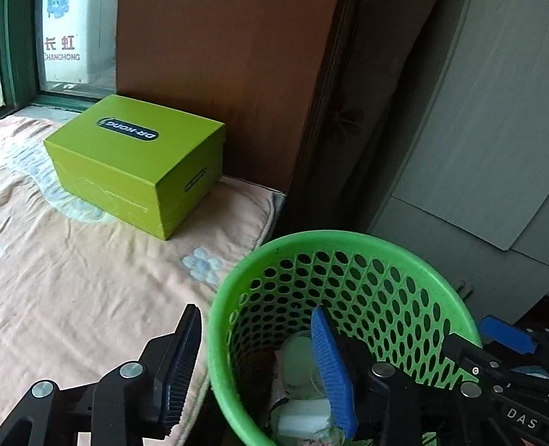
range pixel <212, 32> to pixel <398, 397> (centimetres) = 40
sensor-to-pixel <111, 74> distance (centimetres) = 85
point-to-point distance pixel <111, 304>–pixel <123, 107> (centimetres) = 27
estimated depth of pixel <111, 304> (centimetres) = 26
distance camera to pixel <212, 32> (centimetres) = 32
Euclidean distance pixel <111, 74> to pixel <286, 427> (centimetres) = 109
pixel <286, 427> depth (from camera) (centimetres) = 30
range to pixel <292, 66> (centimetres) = 33
